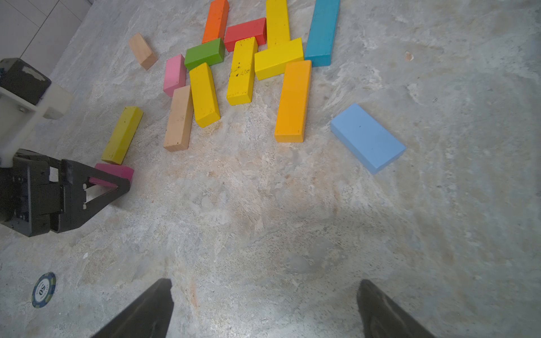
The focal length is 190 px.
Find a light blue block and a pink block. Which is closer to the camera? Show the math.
Light blue block: at (367, 139), depth ≈ 16.8 cm
Pink block: at (175, 68), depth ≈ 30.2 cm
Compare the depths: 16.8 < 30.2
Closer to the camera: light blue block
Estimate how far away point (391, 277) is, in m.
0.145
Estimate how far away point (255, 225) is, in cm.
19.3
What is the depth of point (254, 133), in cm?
22.9
